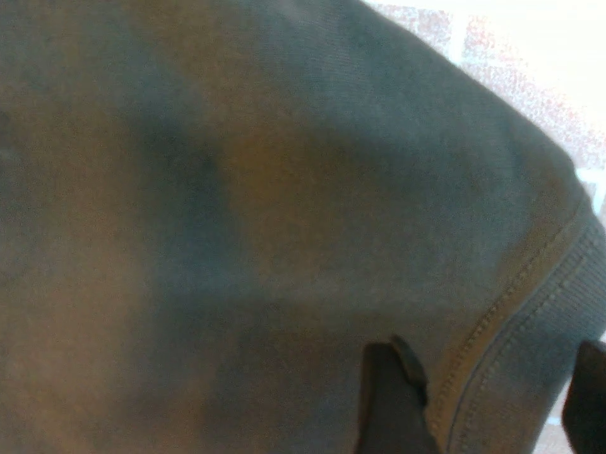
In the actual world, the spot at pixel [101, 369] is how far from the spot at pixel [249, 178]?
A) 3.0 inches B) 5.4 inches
A

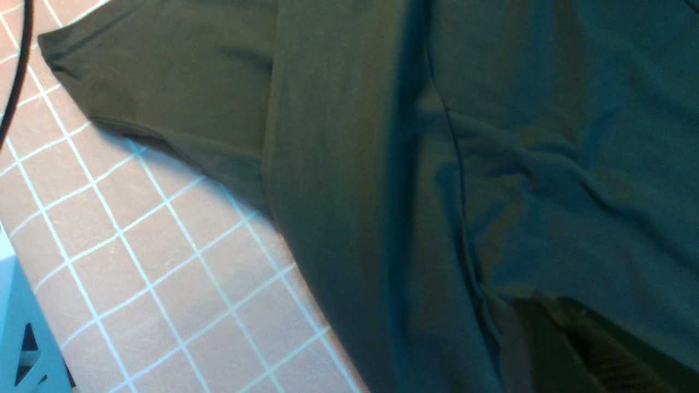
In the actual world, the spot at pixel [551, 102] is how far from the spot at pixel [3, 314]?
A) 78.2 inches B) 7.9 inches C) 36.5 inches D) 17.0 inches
D

